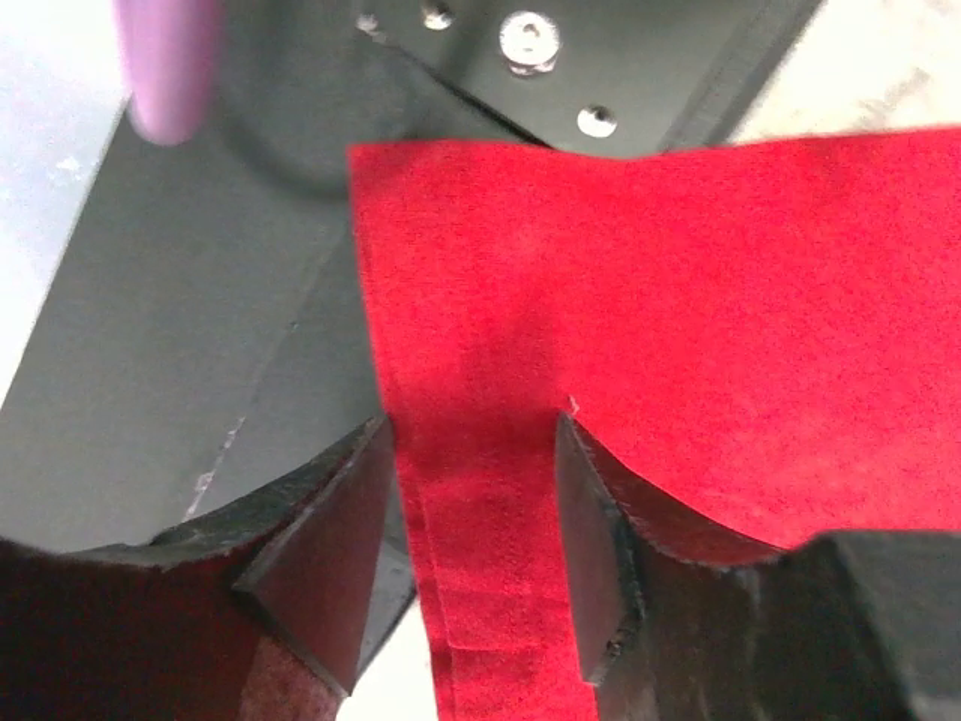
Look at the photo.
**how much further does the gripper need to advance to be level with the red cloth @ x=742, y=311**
About 1.6 centimetres

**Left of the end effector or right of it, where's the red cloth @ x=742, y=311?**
Right

